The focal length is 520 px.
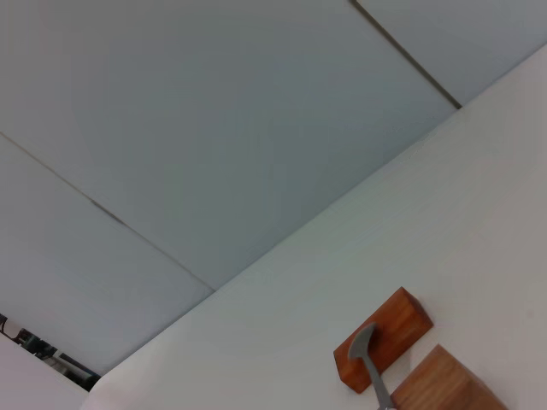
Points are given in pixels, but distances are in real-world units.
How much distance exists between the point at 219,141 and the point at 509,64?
0.903 ft

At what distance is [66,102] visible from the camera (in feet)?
1.80

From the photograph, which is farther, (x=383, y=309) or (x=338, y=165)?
(x=338, y=165)

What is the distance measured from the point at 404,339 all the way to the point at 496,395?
6.7cm

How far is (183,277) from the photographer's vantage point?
2.261 feet

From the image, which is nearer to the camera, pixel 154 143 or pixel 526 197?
pixel 526 197

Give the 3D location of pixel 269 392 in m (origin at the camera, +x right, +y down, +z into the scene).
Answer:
(-0.007, 0.137, 0.382)

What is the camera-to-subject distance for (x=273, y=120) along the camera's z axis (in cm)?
50.3

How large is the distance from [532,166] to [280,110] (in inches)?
9.73

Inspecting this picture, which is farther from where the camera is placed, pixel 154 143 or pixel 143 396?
pixel 143 396

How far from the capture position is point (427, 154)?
44.3 centimetres

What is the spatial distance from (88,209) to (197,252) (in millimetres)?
145

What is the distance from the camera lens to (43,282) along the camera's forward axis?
2.563 feet

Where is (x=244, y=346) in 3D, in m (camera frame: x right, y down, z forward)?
(-0.033, 0.130, 0.482)

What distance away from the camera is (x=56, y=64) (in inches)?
20.54

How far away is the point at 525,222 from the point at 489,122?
136mm

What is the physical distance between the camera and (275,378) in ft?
1.27

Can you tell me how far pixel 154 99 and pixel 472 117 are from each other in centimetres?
29.9

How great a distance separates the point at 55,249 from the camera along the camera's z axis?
72.1cm

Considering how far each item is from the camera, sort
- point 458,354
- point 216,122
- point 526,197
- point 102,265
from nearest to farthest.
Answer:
point 458,354
point 526,197
point 216,122
point 102,265

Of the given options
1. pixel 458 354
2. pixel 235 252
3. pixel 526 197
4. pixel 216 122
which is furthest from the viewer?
pixel 235 252

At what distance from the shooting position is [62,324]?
33.22 inches

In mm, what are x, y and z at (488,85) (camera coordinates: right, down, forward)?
(175, -101, 438)
